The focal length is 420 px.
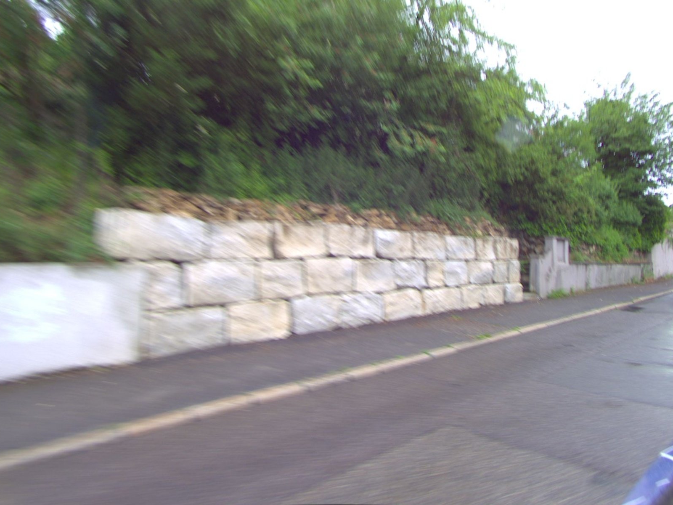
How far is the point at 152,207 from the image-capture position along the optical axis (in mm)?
6900

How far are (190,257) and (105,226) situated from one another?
1.24 metres

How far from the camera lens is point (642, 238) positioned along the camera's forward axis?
2273 centimetres

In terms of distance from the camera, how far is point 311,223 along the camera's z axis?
27.0 ft

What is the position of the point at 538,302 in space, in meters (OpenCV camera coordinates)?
(6.14, 1.46, 12.67)

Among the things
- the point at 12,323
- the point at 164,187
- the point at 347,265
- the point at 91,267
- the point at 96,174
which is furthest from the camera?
the point at 347,265

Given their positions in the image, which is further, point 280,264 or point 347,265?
point 347,265

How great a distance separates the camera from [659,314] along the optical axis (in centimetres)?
1081

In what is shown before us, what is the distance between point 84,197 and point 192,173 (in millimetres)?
2574

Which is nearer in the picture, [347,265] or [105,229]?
[105,229]

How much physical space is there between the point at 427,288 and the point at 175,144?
6.48 m

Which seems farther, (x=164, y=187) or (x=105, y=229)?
(x=164, y=187)

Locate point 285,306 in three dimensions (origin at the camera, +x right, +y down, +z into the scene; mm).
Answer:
(-927, 949, 7591)

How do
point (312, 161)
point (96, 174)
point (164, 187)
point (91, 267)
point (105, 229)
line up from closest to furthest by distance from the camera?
point (91, 267) < point (105, 229) < point (96, 174) < point (164, 187) < point (312, 161)

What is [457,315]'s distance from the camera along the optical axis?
33.3 feet

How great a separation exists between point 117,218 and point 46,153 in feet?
9.49

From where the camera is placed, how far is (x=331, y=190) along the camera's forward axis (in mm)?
9726

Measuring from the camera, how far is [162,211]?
7137 mm

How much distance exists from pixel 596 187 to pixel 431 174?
1016 cm

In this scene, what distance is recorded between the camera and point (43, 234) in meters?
5.25

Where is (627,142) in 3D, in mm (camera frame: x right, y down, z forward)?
(15108, -5489, 21508)

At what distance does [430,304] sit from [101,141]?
761cm

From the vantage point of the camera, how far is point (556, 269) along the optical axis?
14863mm
